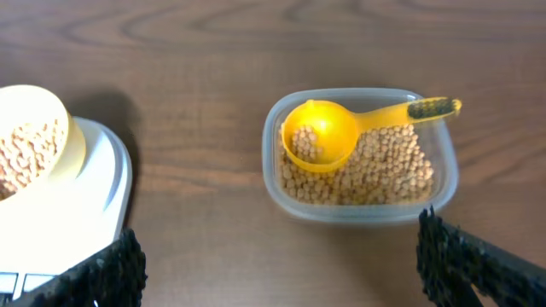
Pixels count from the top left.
The sideways correction needed to align the end effector with the yellow scoop at 320,136 is 46 millimeters to the right.
In this image, the bowl at 35,140 sits on the gripper's left.
Only counting the approach direction, the yellow scoop at 320,136 is forward of the fingertip plane by 171 millimeters.
